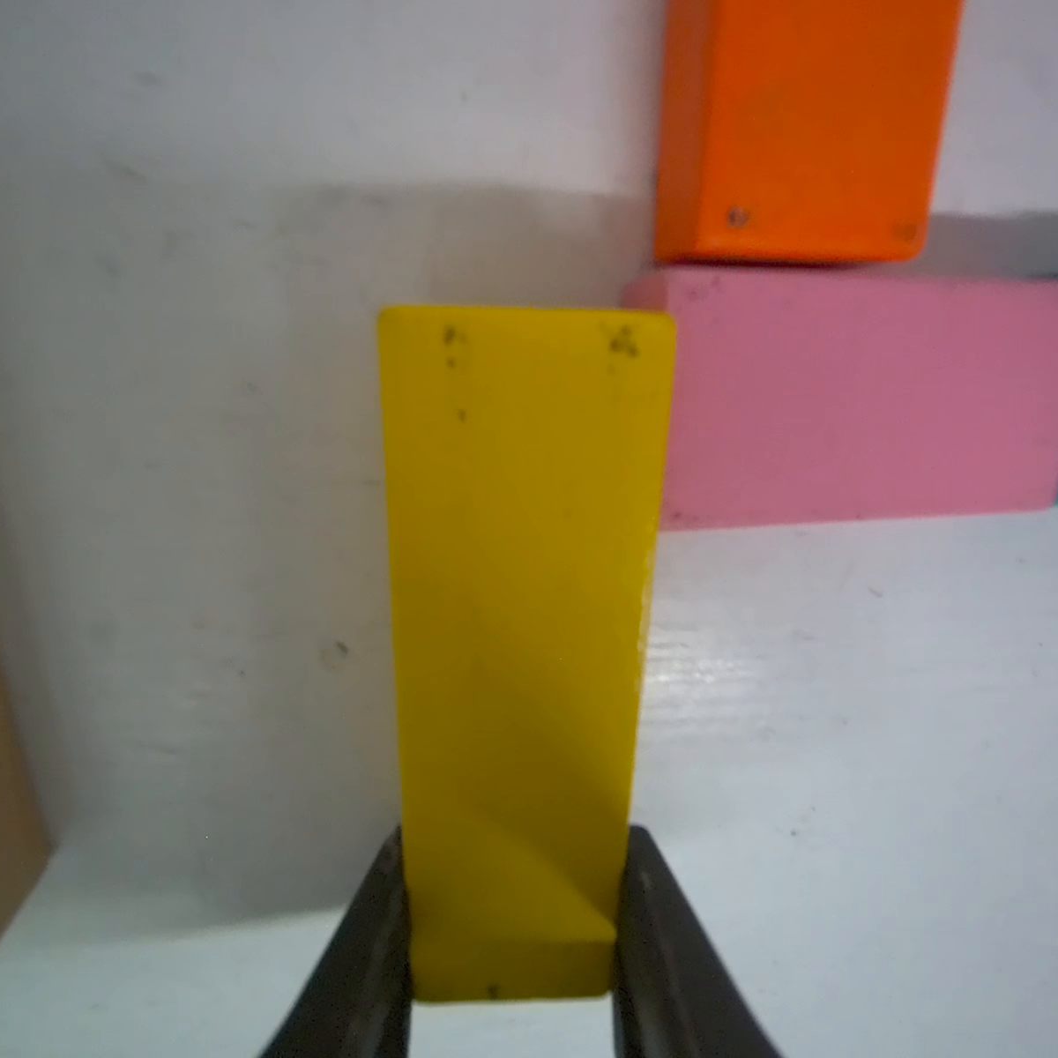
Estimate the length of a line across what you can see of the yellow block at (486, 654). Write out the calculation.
Real size ≈ 3.0 cm
Endpoints: (394, 654), (645, 654)
Apparent size = 645 − 394 = 251 px
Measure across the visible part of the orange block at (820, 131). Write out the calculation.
Real size ≈ 2.9 cm
Endpoints: (659, 130), (942, 133)
Apparent size = √((942 − 659)² + (133 − 130)²) = 283 px
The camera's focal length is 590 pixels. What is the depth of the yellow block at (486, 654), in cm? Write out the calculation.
Depth = focal length × real size ÷ apparent size = 590 × 3.0 ÷ 251 = 7.1 cm
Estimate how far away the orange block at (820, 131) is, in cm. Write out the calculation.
Depth = focal length × real size ÷ apparent size = 590 × 2.9 ÷ 283 = 6.0 cm
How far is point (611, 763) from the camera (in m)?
0.07
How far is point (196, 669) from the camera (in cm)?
7.5
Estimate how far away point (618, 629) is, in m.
0.07
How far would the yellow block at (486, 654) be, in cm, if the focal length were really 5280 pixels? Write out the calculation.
Depth = focal length × real size ÷ apparent size = 5280 × 3.0 ÷ 251 = 63.1 cm
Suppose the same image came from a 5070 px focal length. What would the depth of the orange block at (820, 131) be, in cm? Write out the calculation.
Depth = focal length × real size ÷ apparent size = 5070 × 2.9 ÷ 283 = 52.0 cm
